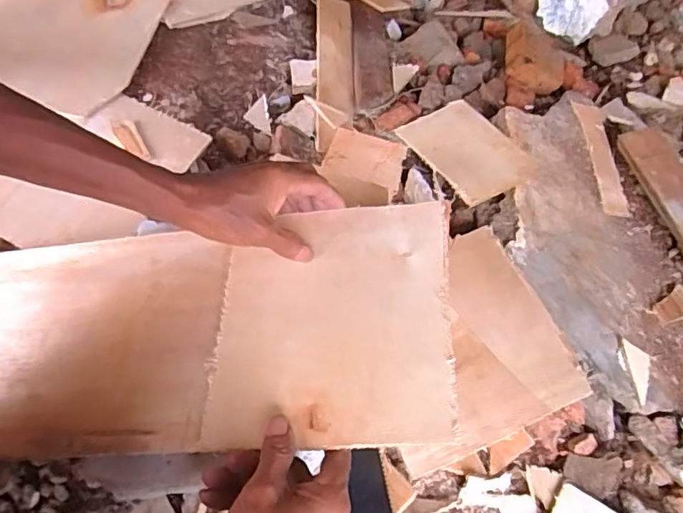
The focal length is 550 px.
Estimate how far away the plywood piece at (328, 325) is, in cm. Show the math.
Edge pixels: (210, 373), (455, 373)
True span ~ 19.9 cm
Span in pixels = 455 - 210 = 245 px
Depth = focal length * true span / span in pixels = 550 * 19.9 / 245 = 44.7 cm
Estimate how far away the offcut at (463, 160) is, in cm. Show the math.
Edge pixels: (430, 113), (509, 190)
True span ~ 14.5 cm
Span in pixels = sqrt((509 - 430)**2 + (190 - 113)**2) = 110 px
Depth = focal length * true span / span in pixels = 550 * 14.5 / 110 = 72.5 cm
